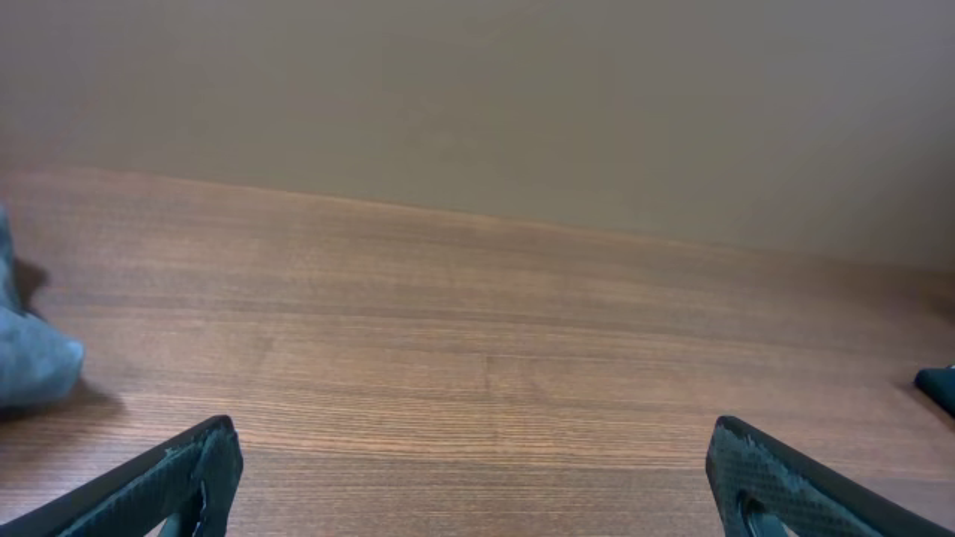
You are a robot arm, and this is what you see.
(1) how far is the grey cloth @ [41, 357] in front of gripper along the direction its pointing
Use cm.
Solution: About 13.4 cm.
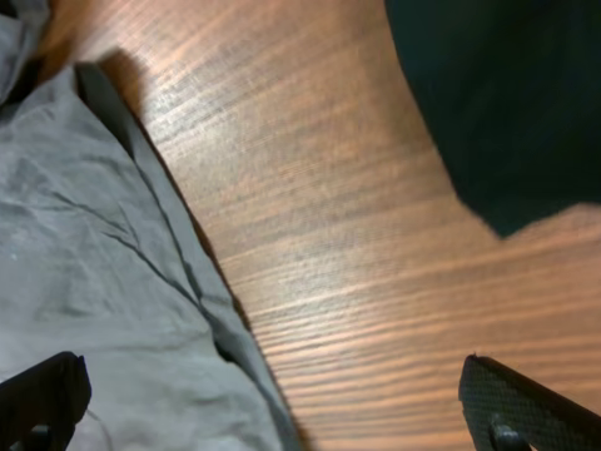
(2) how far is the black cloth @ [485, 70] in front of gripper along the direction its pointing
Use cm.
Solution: About 6.2 cm.
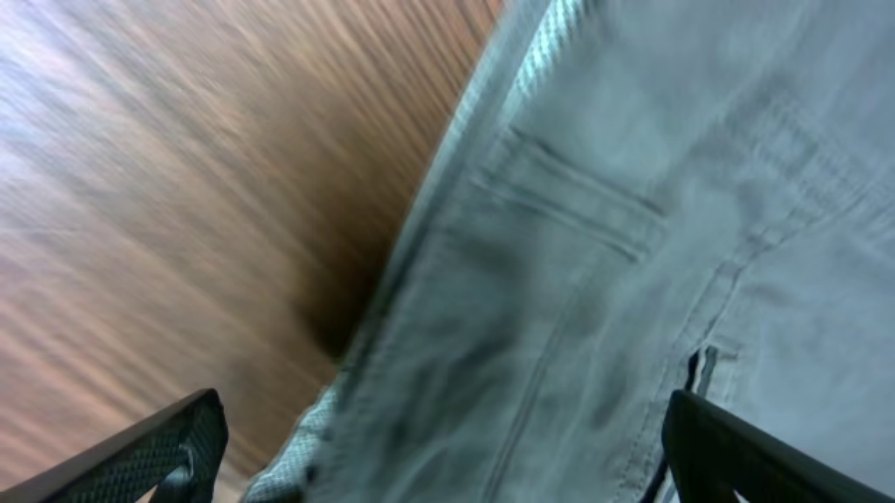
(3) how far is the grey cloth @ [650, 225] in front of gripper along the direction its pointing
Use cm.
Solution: About 5.8 cm.
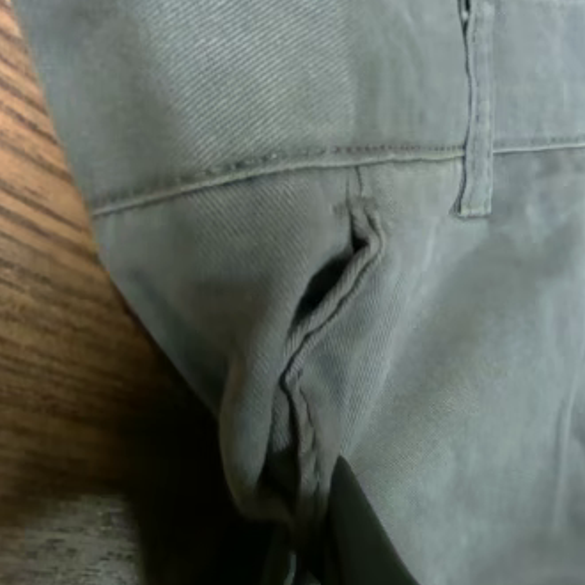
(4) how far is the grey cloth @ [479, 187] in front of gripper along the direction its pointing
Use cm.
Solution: About 5.8 cm.
